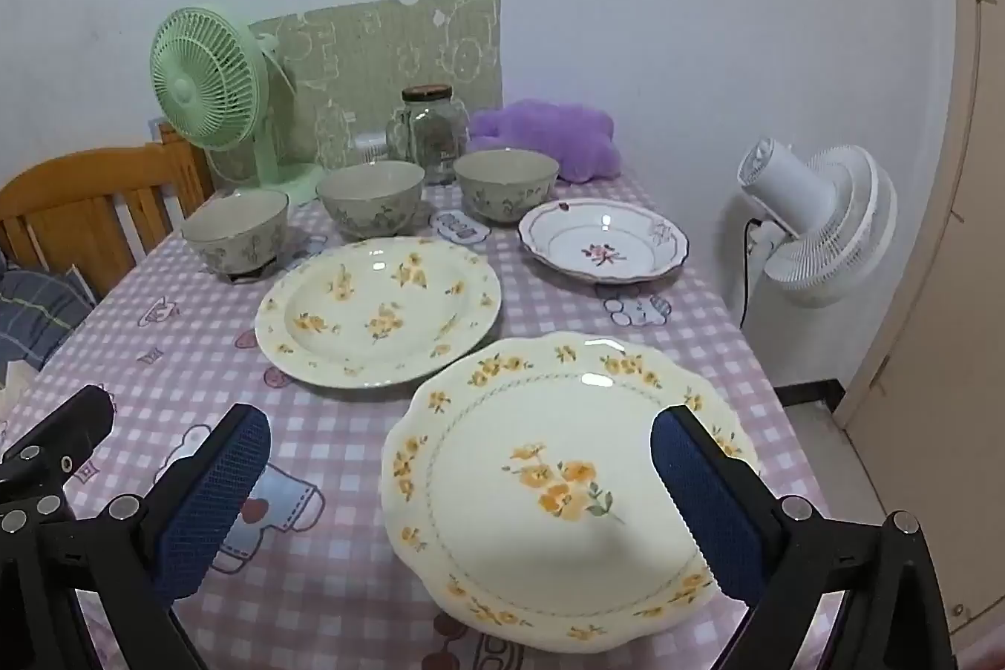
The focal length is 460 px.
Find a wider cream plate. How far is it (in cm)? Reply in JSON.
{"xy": [375, 310], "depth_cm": 40.6}
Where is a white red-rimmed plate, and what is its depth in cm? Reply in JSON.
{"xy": [597, 240], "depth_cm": 49.2}
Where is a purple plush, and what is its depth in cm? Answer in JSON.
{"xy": [573, 133], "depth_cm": 62.5}
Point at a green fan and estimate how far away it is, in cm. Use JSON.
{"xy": [210, 69], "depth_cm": 46.6}
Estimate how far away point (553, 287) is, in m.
0.432
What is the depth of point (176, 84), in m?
0.482
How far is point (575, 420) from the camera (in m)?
0.286
